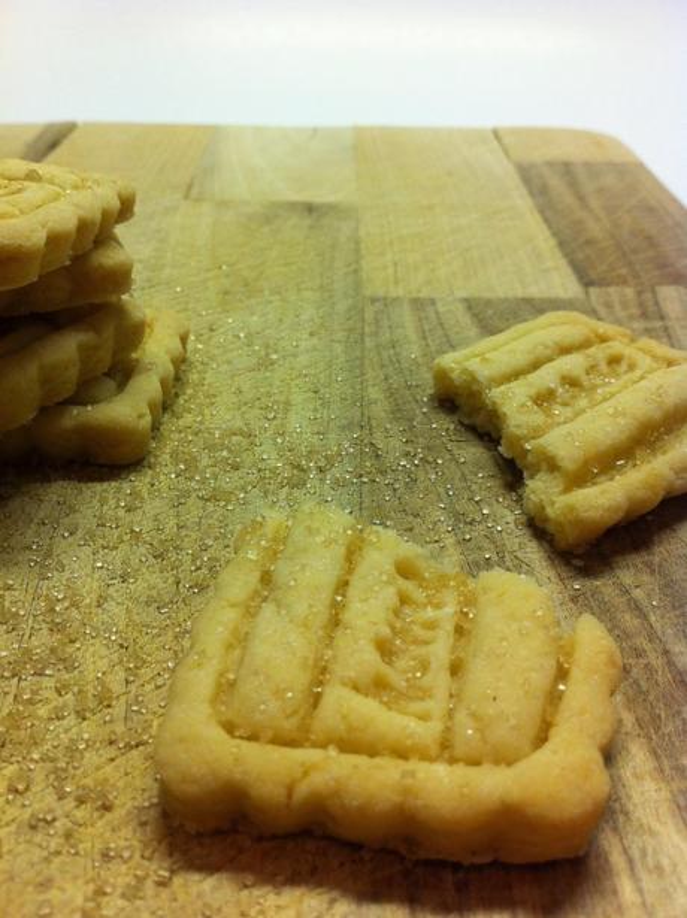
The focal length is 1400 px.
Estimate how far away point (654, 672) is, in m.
0.214
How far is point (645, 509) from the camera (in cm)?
23.3
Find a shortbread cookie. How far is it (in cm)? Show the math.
Position in the image: (389, 699)
Edge pixels: (182, 663), (604, 744)
Apparent size = √((604 − 182)² + (744 − 663)²) = 430 px
Physical size ≈ 6.0 cm
Distance = focal length × physical size ÷ apparent size = 1400 × 6.0 ÷ 430 = 19.5 cm
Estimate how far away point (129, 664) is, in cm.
21.1
